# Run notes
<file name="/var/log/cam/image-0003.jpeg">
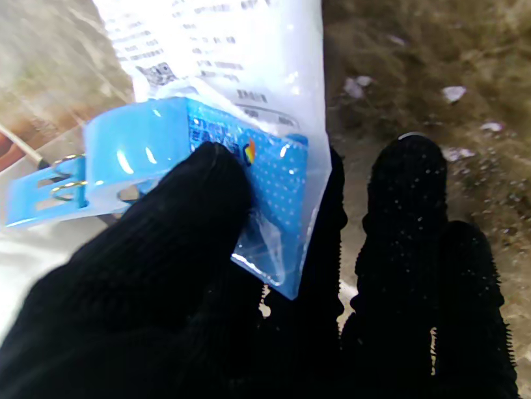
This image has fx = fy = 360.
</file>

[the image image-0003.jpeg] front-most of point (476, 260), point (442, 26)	Point (442, 26)
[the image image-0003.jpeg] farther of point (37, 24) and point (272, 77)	Point (37, 24)
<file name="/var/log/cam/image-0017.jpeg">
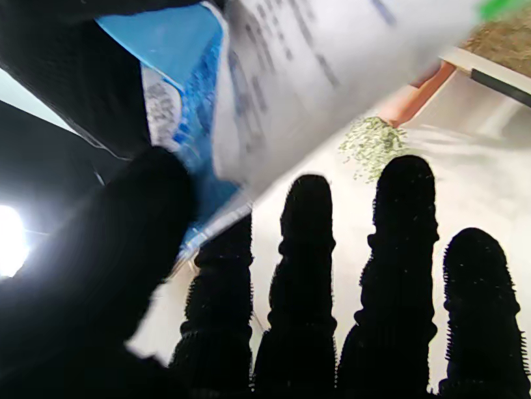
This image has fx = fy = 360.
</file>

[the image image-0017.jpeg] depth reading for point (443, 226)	59.8 centimetres
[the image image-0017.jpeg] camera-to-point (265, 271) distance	77.4 centimetres
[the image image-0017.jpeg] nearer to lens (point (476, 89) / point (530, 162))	Point (530, 162)
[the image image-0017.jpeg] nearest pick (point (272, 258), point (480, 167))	Point (480, 167)
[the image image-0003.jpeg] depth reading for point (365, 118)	11.7 centimetres
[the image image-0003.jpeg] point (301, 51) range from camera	8.8 centimetres
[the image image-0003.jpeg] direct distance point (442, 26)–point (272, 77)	4.3 centimetres
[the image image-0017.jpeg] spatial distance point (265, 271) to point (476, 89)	54.0 centimetres
